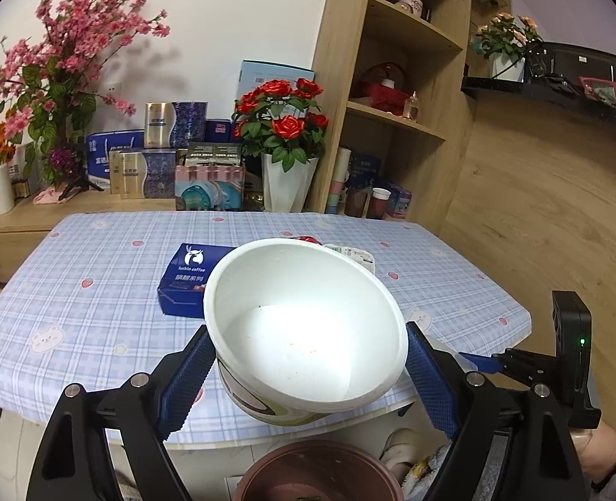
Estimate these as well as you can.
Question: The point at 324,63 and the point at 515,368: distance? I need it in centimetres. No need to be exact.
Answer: Roughly 97 cm in a straight line.

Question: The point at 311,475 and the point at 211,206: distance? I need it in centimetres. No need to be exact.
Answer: Roughly 72 cm in a straight line.

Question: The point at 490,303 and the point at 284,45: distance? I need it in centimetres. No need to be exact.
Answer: Roughly 111 cm in a straight line.

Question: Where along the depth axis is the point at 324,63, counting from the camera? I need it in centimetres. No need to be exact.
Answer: 75 cm, roughly.

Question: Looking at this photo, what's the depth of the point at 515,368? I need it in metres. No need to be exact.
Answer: It's roughly 0.19 m from the lens.

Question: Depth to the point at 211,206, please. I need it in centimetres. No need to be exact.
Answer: It's 70 cm away.

